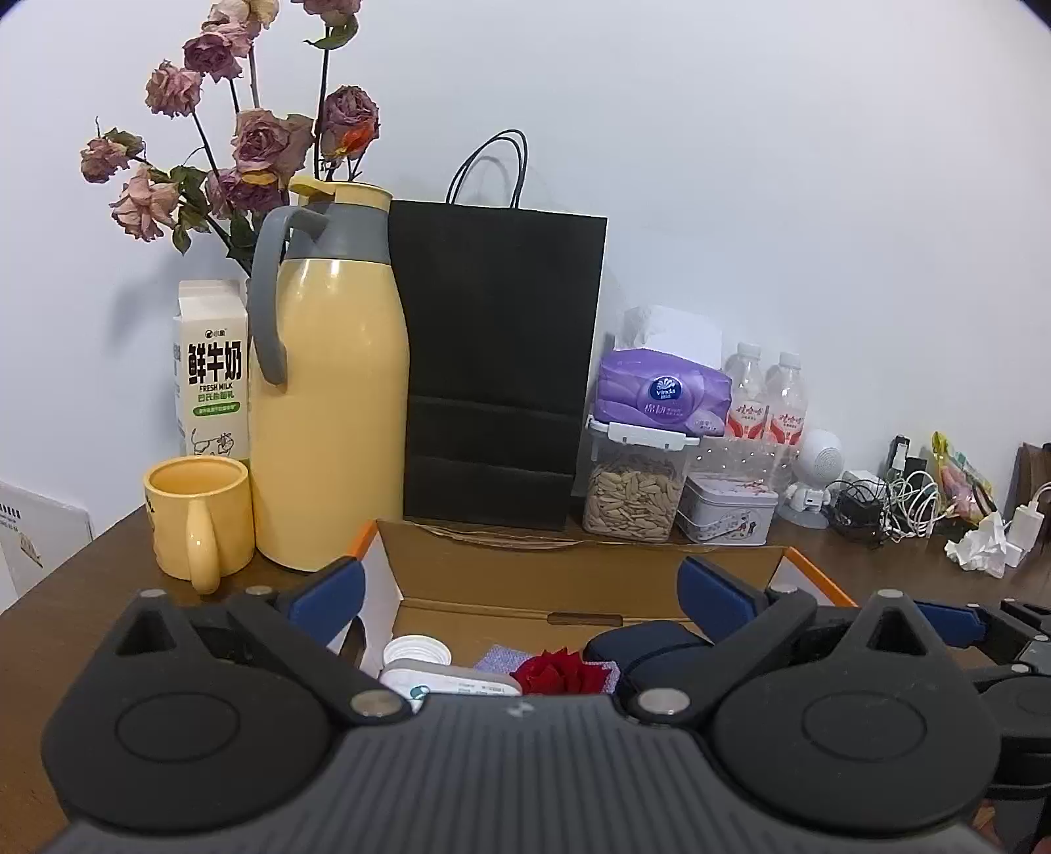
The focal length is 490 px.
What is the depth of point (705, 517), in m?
0.506
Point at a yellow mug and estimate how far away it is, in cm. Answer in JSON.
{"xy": [198, 499], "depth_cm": 30.1}
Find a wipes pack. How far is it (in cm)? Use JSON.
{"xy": [644, 387], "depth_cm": 46.6}
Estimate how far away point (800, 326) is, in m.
0.586
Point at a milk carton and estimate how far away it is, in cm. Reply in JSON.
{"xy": [213, 318], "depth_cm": 39.6}
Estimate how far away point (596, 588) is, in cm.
35.1
